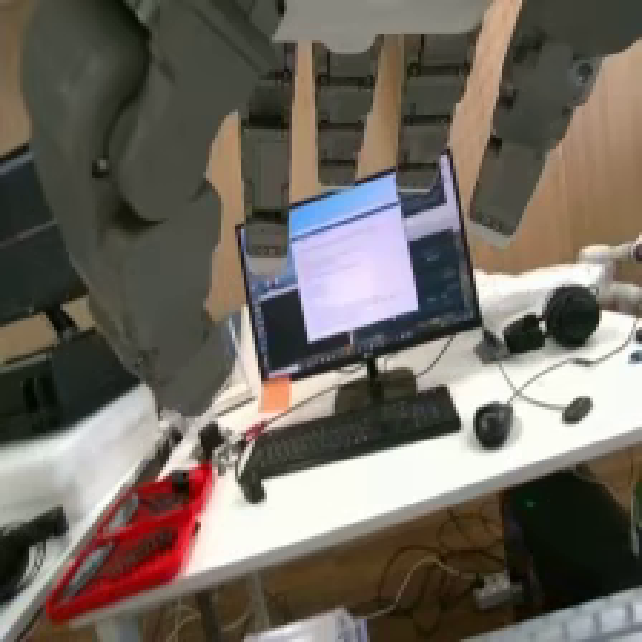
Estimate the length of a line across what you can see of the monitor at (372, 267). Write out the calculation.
Real size: about 52.9 cm
Opposite edges: (251, 305), (465, 238)
Size in the image = sqrt((465 - 251)^2 + (305 - 238)^2) = 224 px
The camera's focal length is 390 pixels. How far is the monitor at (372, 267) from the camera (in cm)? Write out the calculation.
Distance from the camera = focal length * real size / size in the image = 390 * 52.9 / 224 = 92.1 cm
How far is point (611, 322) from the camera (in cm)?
94.6
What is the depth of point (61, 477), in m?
0.84
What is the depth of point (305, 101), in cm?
254.1
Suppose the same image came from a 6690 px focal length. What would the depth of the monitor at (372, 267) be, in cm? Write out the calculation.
Distance from the camera = focal length * real size / size in the image = 6690 * 52.9 / 224 = 1579.9 cm
